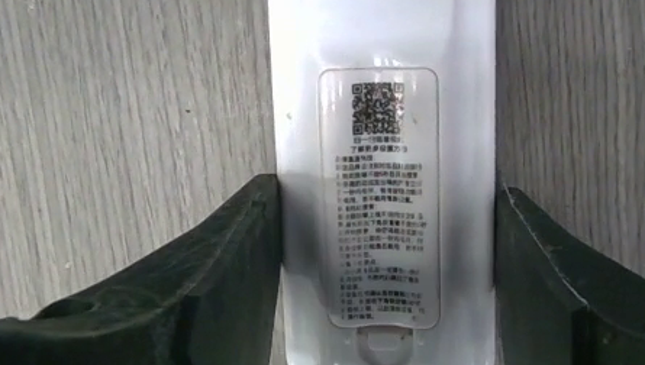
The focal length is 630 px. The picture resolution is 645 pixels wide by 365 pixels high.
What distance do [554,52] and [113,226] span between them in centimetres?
11.8

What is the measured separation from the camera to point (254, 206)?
12.5 cm

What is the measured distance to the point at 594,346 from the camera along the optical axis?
2.39 inches

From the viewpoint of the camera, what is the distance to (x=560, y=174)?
0.145 metres

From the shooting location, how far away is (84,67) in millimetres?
160

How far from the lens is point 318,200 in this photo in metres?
0.134

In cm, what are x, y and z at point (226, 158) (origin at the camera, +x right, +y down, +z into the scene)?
(-2.3, -0.6, 15.9)

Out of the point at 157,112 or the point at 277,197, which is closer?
the point at 277,197

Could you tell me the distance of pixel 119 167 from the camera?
16.5cm

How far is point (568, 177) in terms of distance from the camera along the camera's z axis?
145 millimetres

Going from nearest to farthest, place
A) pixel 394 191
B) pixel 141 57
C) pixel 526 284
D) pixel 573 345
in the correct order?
pixel 573 345 < pixel 526 284 < pixel 394 191 < pixel 141 57

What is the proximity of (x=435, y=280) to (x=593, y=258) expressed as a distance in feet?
0.146

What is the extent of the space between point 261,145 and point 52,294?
70mm

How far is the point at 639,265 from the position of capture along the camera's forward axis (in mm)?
147

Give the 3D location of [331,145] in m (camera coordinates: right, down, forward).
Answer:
(0.002, -0.008, 0.132)

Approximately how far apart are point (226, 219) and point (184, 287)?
32 millimetres

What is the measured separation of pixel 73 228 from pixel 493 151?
0.357 ft

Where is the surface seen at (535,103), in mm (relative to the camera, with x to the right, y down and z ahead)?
(50, -19, 143)

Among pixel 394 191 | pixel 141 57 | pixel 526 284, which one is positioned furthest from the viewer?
pixel 141 57

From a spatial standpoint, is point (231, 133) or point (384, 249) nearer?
point (384, 249)

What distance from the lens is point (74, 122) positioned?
0.164 m

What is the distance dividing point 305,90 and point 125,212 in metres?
0.064

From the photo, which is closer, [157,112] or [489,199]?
[489,199]
